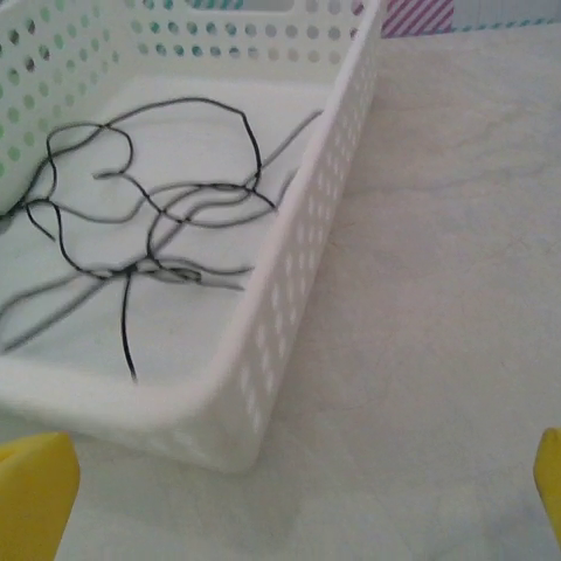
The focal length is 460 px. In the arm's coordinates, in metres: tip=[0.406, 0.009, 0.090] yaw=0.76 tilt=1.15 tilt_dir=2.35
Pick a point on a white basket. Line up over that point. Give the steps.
White basket: pixel (48, 63)
Where the gripper would land: (320, 536)
Error right in the image ≈ -0.161 m
Error up in the image ≈ 0.258 m
Image right, in the arm's axes = (cos(yaw), sin(yaw)) = (cos(0.76), sin(0.76)) = (0.725, 0.689)
Image up, in the arm's axes = (-sin(yaw), cos(yaw)) = (-0.689, 0.725)
Move = error right × image right + error up × image up = -0.161 × (0.725, 0.689) + 0.258 × (-0.689, 0.725) = (-0.294, 0.076) m
New position = tip + move = (0.406, 0.009) + (-0.294, 0.076) = (0.112, 0.085) m
Length of the move = √((-0.294)² + 0.076²) = 0.304 m
Lined up before the move (within 0.02 m)? 0.304 ≥ 0.02, so no
